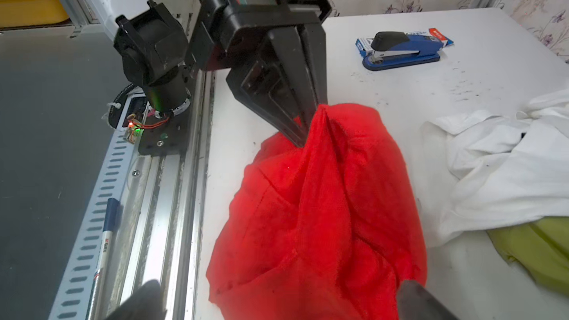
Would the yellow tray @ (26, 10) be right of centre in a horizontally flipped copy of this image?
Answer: yes
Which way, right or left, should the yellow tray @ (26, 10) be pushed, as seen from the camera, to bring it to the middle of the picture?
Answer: right
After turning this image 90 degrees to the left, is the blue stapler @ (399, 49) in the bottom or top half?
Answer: top
